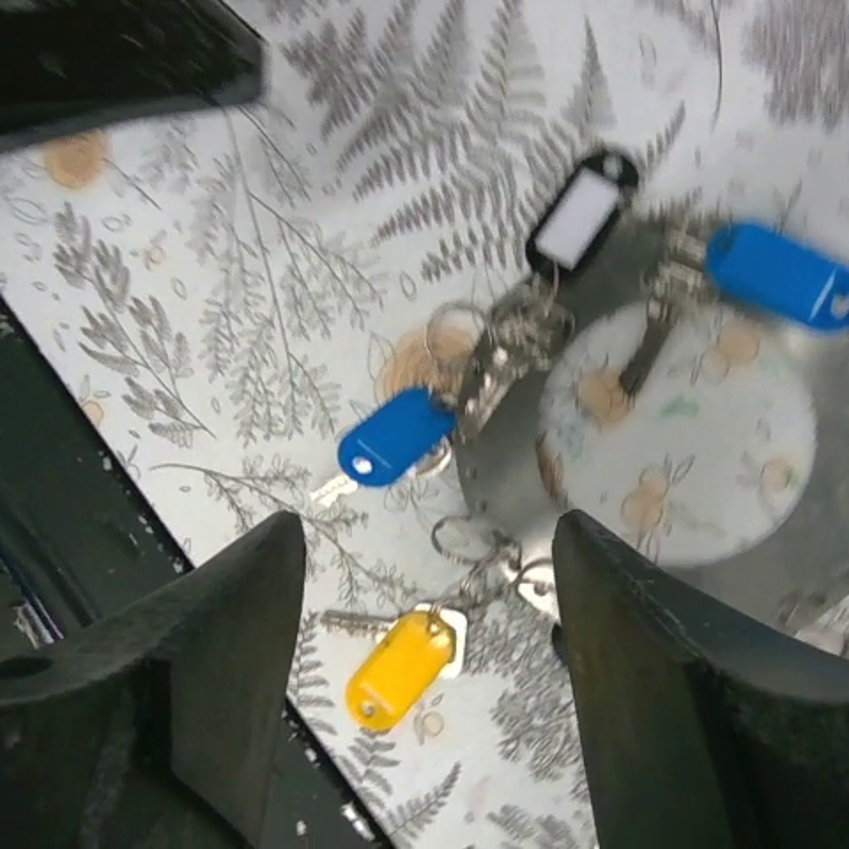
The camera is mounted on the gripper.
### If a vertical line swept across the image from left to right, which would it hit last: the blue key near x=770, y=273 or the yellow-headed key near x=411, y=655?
the blue key

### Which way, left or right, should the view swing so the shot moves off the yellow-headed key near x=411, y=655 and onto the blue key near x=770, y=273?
right

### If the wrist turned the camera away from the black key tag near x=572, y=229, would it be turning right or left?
left

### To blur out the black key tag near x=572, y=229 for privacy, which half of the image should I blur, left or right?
right

